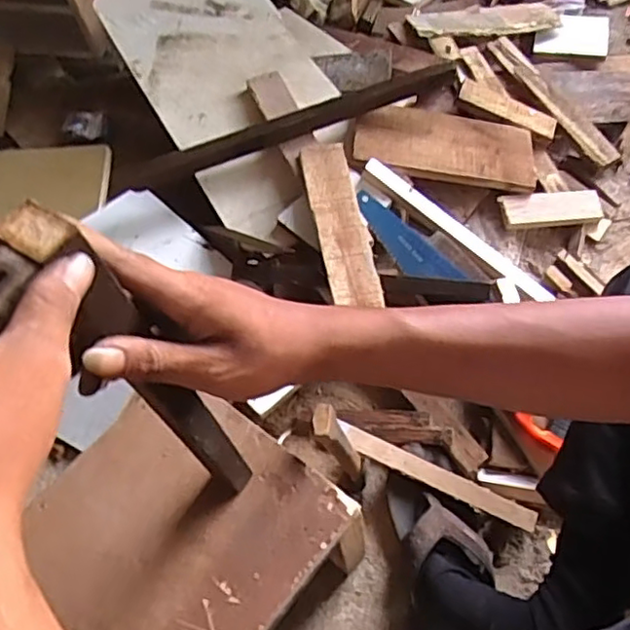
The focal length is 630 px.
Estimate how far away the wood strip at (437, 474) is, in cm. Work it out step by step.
Edge pixels: (341, 431), (537, 524)
Actual size ≈ 25.3 cm
Apparent size = √((537 - 341)² + (524 - 431)²) = 217 px
Distance = focal length · actual size / apparent size = 630 · 25.3 / 217 = 73.5 cm
